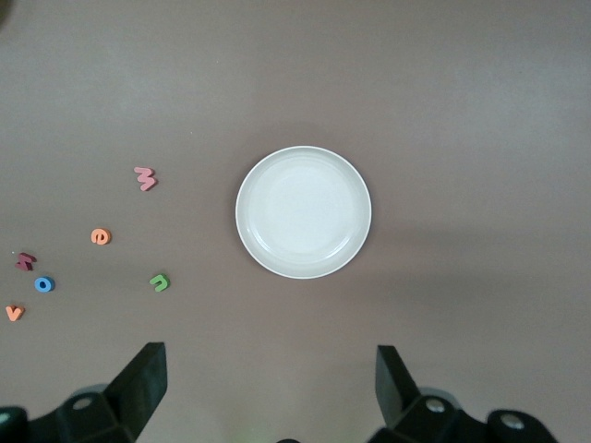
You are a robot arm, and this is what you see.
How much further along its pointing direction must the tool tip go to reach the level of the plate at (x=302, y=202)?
It's 0.384 meters.
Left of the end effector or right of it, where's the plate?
I'd say right.
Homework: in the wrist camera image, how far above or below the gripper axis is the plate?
0.046 meters up in the tool frame.
